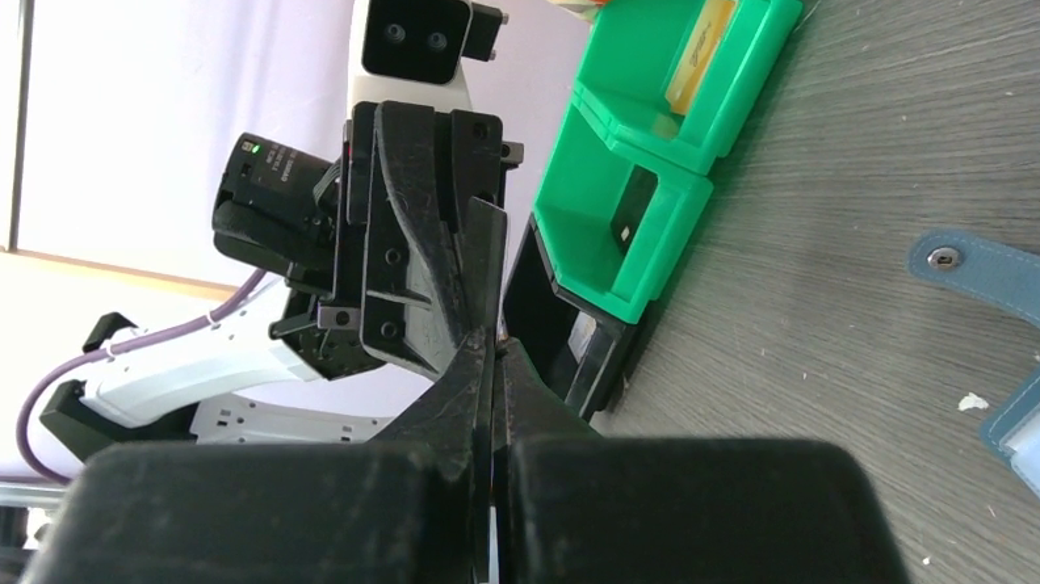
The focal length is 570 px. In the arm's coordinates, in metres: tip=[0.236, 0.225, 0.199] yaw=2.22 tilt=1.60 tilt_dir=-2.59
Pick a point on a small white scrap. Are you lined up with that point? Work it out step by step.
Small white scrap: pixel (971, 402)
Where the gripper would land if it went straight down: (997, 452)
Offset right in the image ≈ -0.002 m
Offset up in the image ≈ 0.023 m
Image right, in the arm's axes = (cos(yaw), sin(yaw)) = (cos(2.22), sin(2.22)) = (-0.605, 0.797)
Image up, in the arm's axes = (-sin(yaw), cos(yaw)) = (-0.797, -0.605)
Move = offset right × image right + offset up × image up = -0.002 × (-0.605, 0.797) + 0.023 × (-0.797, -0.605) = (-0.017, -0.016) m
Goal = tip + move = (0.236, 0.225) + (-0.017, -0.016) = (0.219, 0.209) m
Distance to move = √((-0.017)² + (-0.016)²) = 0.023 m
Lined up (within 0.02 m)? 0.023 ≥ 0.02, so no
